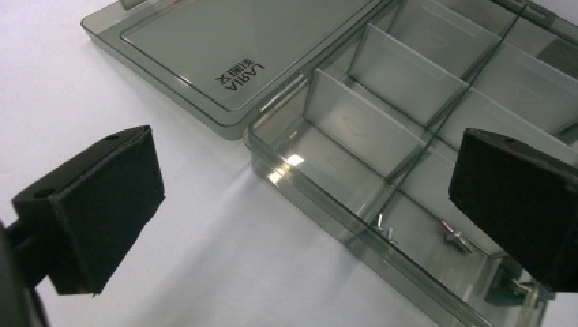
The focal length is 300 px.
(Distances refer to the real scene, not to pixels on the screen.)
What's the as-the-crow-flies distance from point (x=563, y=112) to point (x=412, y=309)?
Answer:
14.7cm
From the camera, how far is point (x=306, y=162)?
Answer:
16.7cm
Camera distance of point (x=563, y=112)?
Answer:
17.3cm
